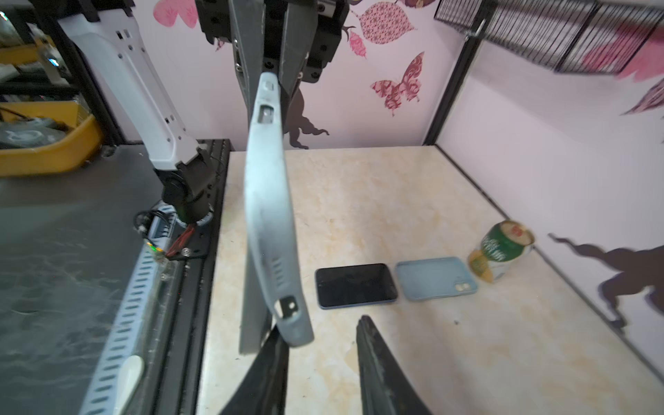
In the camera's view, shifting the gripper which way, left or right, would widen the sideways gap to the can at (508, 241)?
Left.
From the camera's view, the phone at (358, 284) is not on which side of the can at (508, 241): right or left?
Right.
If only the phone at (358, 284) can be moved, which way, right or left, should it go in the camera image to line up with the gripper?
Left.
